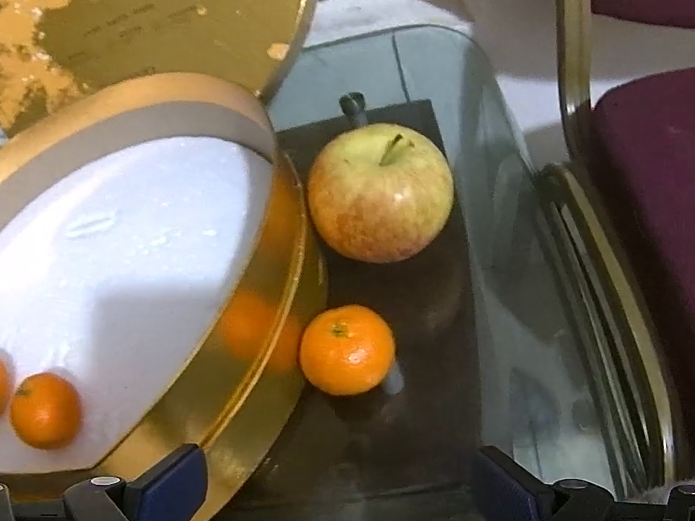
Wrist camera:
[request] As the camera sees it, on which side, left or right, is the white foam insert free to be touched without a sideways swipe also catching the apple?
[reply] left
[request] To move the white foam insert to the centre of the picture, should it be slid left or right?
[reply] right
